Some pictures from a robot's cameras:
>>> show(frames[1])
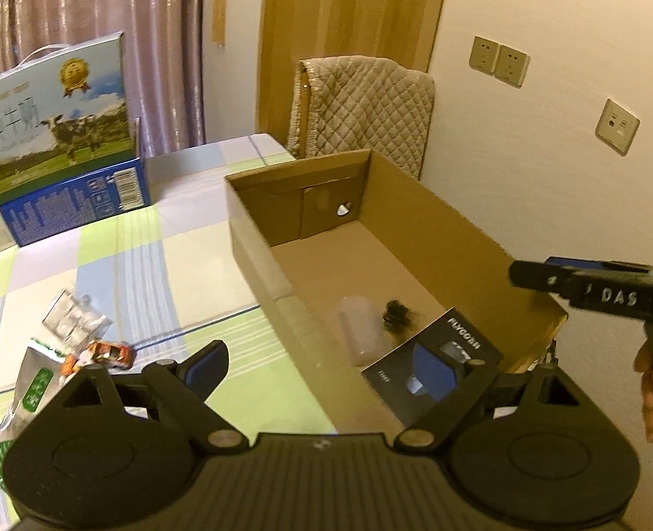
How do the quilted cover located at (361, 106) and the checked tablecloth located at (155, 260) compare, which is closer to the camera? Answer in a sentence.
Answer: It looks like the checked tablecloth is nearer.
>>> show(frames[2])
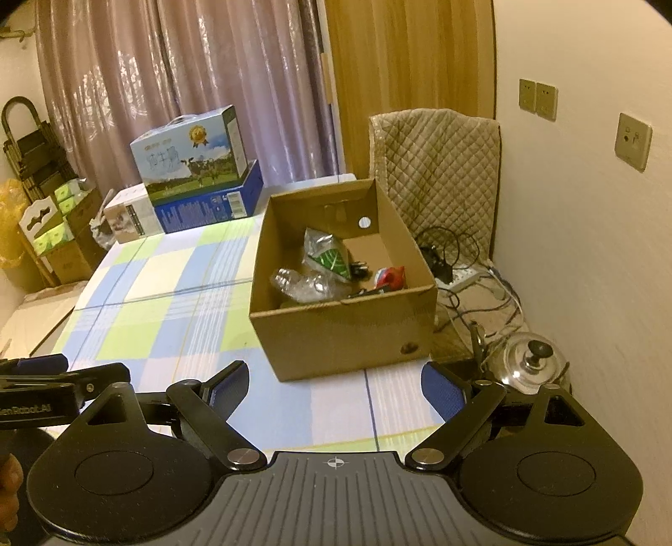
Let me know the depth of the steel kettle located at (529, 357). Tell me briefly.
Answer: About 54.0 cm.
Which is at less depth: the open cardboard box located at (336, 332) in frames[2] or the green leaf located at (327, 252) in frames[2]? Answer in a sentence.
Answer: That's the open cardboard box.
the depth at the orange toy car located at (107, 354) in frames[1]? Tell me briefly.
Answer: Depth: 28.9 cm.
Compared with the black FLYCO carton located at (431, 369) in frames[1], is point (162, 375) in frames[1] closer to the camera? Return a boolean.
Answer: true
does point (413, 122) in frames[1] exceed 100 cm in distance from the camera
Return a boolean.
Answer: false
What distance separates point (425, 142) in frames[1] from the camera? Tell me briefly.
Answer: Roughly 89.2 cm from the viewpoint.
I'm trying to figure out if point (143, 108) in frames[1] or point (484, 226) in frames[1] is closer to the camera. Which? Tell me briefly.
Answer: Point (484, 226) in frames[1], by the look of it.
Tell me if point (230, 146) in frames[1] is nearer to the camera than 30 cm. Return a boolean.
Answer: false
